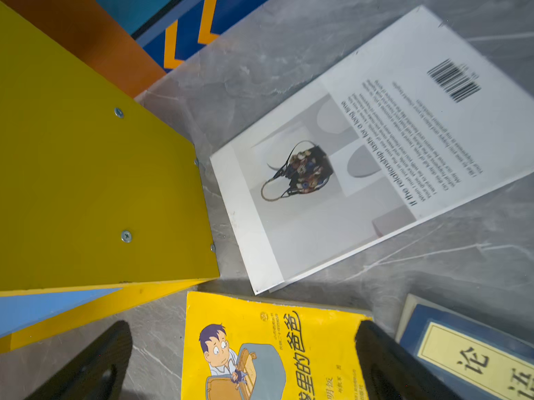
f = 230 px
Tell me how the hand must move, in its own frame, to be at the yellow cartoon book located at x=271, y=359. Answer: 0.032 m right, 0.154 m down and 0.081 m forward
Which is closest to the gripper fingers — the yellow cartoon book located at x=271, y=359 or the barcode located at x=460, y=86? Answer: the yellow cartoon book
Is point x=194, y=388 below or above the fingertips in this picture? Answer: below
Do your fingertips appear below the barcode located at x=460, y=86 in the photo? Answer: yes
